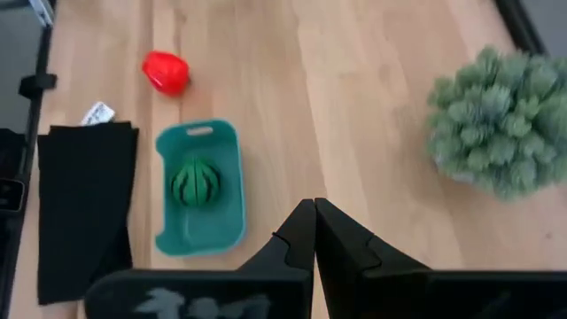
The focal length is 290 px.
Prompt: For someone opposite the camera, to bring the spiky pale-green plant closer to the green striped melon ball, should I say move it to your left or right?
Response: right

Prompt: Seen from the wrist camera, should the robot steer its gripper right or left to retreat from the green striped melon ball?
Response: right

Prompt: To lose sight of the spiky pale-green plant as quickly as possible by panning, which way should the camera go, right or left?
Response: left

